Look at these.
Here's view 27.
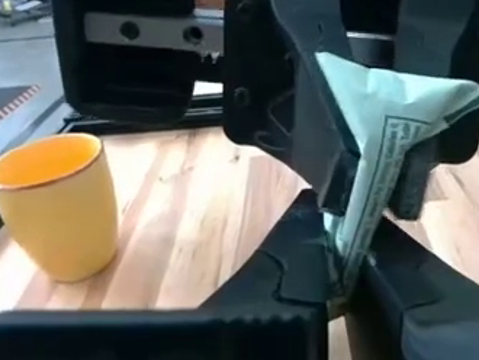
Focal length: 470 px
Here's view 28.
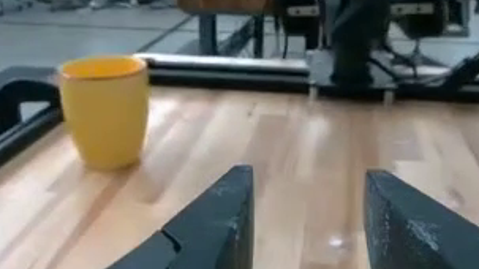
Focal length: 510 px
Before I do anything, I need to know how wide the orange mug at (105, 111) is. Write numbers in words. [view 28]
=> Eight centimetres
